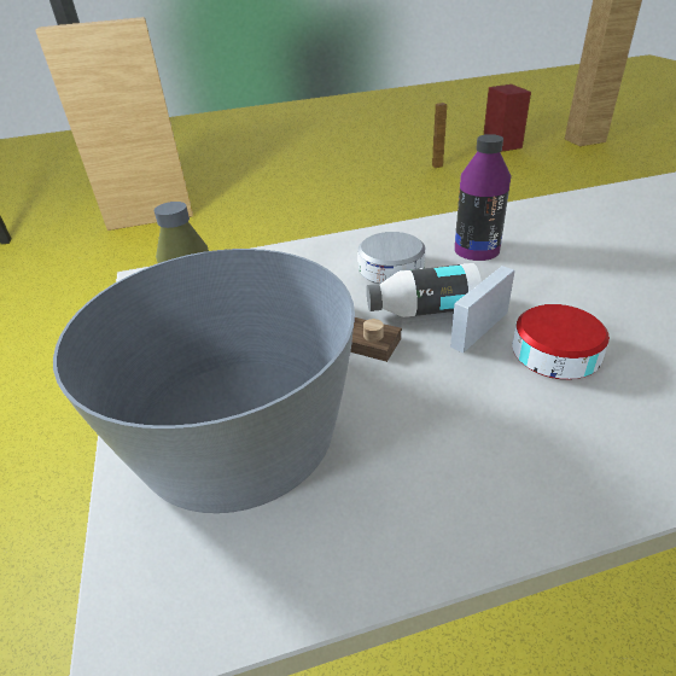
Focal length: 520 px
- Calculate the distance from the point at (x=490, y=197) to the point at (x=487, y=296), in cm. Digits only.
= 17
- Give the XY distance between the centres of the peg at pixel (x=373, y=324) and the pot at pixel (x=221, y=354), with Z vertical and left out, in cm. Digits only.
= 17
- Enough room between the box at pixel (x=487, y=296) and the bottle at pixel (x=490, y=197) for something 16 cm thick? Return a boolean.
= false
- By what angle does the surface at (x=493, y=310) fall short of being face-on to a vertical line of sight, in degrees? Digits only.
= 90
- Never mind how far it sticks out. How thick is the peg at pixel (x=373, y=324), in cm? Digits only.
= 2
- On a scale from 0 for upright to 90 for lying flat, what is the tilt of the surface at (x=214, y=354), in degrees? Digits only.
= 13
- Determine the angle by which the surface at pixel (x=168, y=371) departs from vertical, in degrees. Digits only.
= 12
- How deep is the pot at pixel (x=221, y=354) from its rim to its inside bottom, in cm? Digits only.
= 12
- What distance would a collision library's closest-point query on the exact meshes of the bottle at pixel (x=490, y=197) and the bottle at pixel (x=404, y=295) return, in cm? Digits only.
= 8
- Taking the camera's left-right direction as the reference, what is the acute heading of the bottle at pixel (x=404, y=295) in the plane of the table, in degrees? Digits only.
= 7
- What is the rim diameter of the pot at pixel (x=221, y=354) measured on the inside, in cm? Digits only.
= 22
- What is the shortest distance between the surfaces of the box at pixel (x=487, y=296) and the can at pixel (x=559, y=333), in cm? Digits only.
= 3
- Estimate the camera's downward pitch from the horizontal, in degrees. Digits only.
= 38
